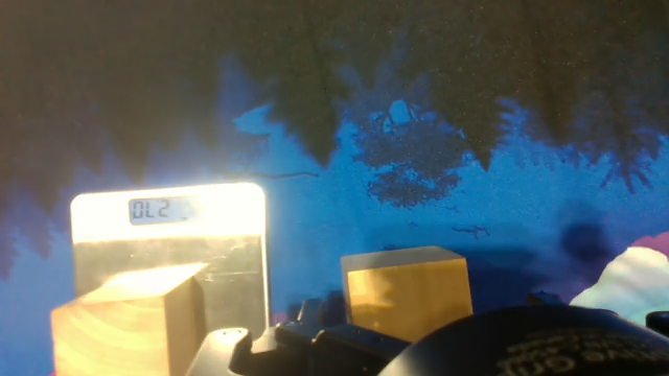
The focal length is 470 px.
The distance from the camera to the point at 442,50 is 28.9 cm.
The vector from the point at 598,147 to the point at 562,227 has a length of 5.4 cm.
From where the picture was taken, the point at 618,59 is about 29.6 cm away.
